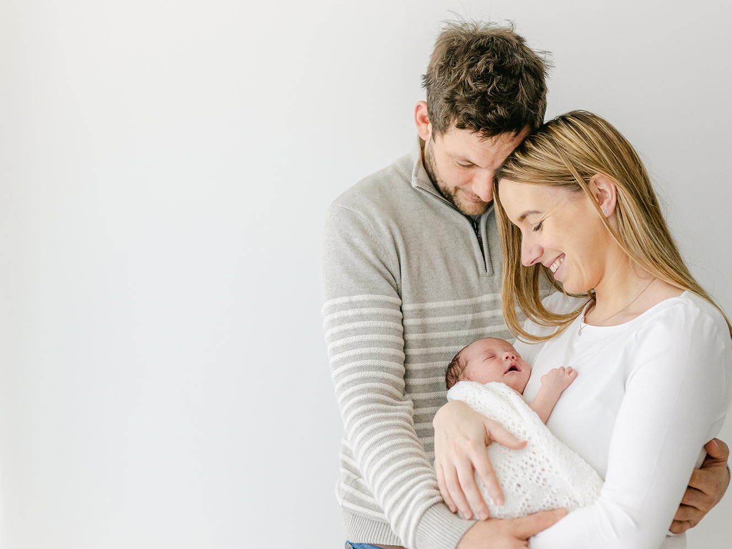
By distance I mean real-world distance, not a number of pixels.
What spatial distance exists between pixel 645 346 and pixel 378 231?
57cm

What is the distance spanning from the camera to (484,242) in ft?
4.98

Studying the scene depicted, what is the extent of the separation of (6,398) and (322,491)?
0.89m

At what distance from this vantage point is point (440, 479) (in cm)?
118

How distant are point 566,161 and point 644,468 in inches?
21.7

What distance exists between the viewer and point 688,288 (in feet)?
3.95

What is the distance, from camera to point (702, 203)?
6.23ft

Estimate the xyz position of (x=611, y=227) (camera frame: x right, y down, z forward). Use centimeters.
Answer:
(45, -8, 125)

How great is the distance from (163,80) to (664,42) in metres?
1.36

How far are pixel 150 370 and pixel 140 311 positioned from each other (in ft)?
0.53

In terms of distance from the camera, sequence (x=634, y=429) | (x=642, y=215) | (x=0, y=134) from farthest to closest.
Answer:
(x=0, y=134) > (x=642, y=215) > (x=634, y=429)

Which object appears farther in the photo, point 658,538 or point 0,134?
point 0,134

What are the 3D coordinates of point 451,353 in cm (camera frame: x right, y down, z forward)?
(19, 17, 147)

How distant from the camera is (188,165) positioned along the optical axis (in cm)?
176

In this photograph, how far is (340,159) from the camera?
1819 mm

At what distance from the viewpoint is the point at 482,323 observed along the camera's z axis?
59.4 inches

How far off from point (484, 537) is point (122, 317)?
3.69 feet

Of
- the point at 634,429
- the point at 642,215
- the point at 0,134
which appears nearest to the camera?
the point at 634,429

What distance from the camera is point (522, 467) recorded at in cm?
115

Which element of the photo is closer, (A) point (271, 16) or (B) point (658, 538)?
(B) point (658, 538)

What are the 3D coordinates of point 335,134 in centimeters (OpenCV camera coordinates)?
(-8, -38, 181)

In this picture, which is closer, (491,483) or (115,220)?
(491,483)

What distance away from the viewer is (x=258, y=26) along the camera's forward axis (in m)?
1.77
